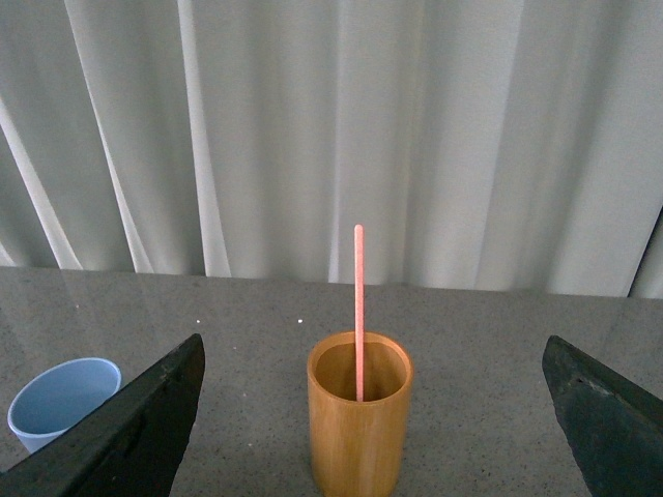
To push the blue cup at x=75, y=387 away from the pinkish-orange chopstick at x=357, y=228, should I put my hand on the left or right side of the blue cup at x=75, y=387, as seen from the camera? Right.
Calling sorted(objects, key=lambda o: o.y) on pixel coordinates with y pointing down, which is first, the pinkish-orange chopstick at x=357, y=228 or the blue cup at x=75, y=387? The pinkish-orange chopstick.
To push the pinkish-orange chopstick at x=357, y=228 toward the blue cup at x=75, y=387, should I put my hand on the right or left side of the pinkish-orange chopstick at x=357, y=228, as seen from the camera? Right.
